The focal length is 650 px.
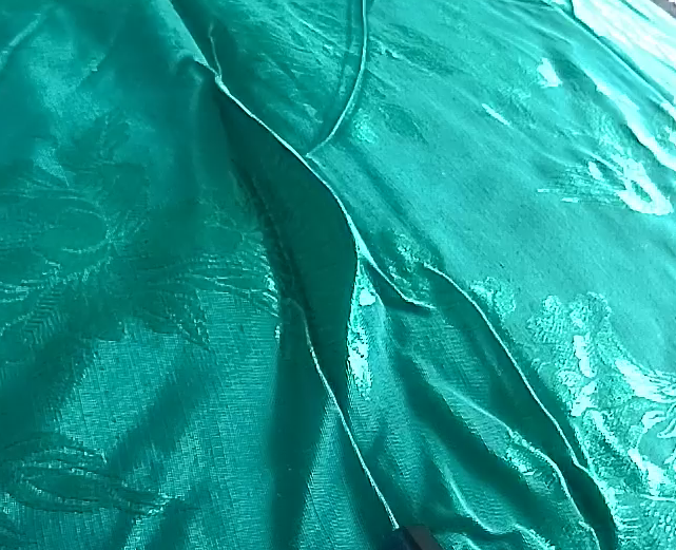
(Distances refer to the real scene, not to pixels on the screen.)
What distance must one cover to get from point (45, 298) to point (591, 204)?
0.600 feet

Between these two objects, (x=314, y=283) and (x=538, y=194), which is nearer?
(x=314, y=283)

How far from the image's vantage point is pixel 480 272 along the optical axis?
0.587 ft

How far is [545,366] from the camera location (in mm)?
160

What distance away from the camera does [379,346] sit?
0.150 meters

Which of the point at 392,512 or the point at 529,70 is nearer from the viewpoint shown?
the point at 392,512

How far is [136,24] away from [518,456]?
0.214 meters

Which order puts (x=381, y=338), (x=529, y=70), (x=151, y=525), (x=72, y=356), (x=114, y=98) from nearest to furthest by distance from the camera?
(x=151, y=525)
(x=72, y=356)
(x=381, y=338)
(x=114, y=98)
(x=529, y=70)

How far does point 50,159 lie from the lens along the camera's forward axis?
17.6cm

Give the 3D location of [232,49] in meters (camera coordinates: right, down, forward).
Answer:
(-0.037, -0.088, 0.241)

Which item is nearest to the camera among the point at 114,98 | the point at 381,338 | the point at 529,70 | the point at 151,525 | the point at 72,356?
the point at 151,525

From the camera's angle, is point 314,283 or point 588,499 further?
point 314,283

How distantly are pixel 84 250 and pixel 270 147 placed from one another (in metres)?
0.069

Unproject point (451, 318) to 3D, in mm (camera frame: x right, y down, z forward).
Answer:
(29, 10, 164)

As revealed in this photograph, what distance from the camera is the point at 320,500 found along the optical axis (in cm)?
12.1

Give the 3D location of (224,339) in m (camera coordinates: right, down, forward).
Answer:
(-0.025, 0.014, 0.143)

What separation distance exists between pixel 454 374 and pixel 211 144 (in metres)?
0.101

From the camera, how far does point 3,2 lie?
249 millimetres

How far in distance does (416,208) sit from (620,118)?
0.519 ft

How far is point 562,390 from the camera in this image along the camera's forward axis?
0.513 feet

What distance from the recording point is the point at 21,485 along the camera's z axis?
0.352ft

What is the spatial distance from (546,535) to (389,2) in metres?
0.267

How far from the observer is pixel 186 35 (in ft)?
0.806
